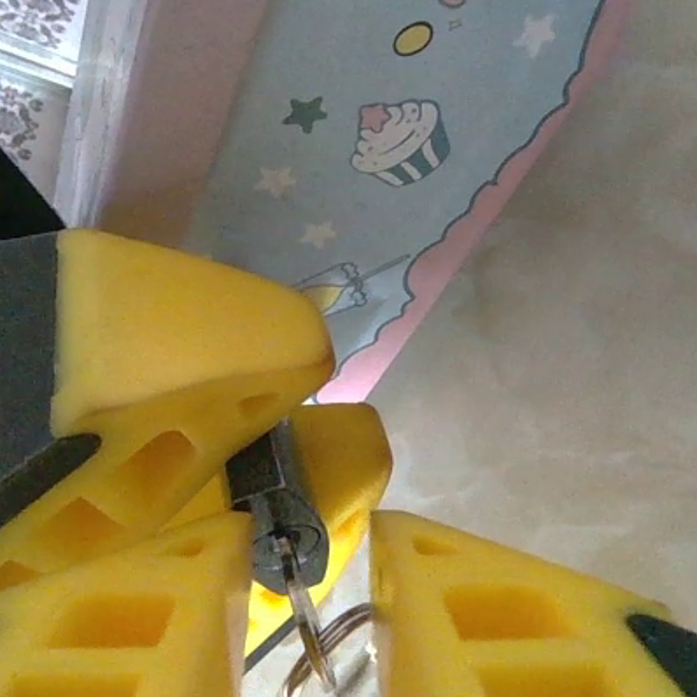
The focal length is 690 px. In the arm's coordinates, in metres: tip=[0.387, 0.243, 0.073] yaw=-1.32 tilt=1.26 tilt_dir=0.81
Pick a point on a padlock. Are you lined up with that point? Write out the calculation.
Padlock: pixel (275, 510)
Spot straight below the gripper: (309, 546)
Gap right in the picture ≈ -0.002 m
Gap up in the picture ≈ 0.005 m
Picture right, in the arm's axes = (cos(yaw), sin(yaw)) = (cos(-1.32), sin(-1.32)) = (0.248, -0.969)
Picture up, in the arm's axes = (-sin(yaw), cos(yaw)) = (0.969, 0.248)
Move = gap right × picture right + gap up × picture up = -0.002 × (0.248, -0.969) + 0.005 × (0.969, 0.248) = (0.004, 0.003) m
Goal = tip + move = (0.387, 0.243) + (0.004, 0.003) = (0.391, 0.246) m
Distance to move = √(0.004² + 0.003²) = 0.005 m
Lined up (within 0.02 m)? 0.005 < 0.02, so yes
